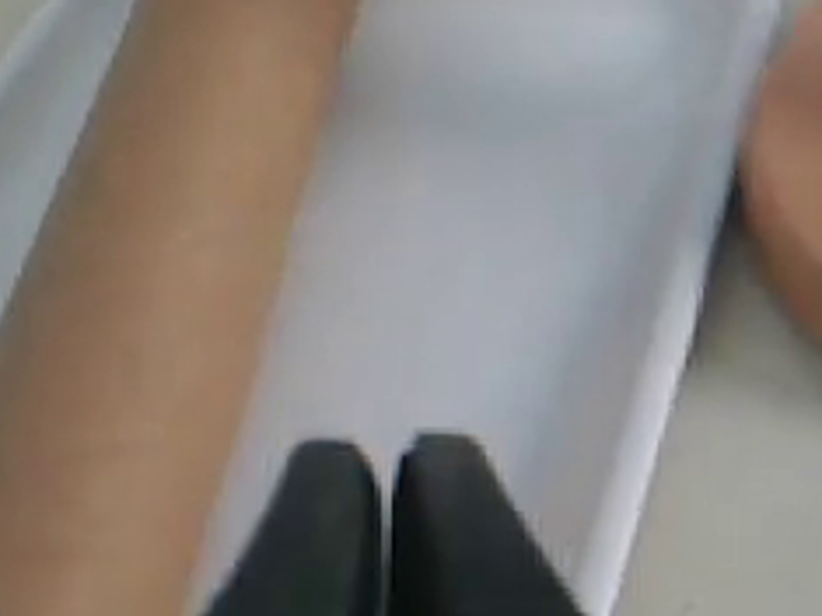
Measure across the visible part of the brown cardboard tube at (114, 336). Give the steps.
Real size ≈ 4.8 cm
Opposite edges: (14, 294), (249, 392)
Size in the image = √((249 − 14)² + (392 − 294)²) = 255 px
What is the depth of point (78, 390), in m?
0.303
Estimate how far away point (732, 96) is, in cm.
36.9
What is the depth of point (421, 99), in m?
0.408
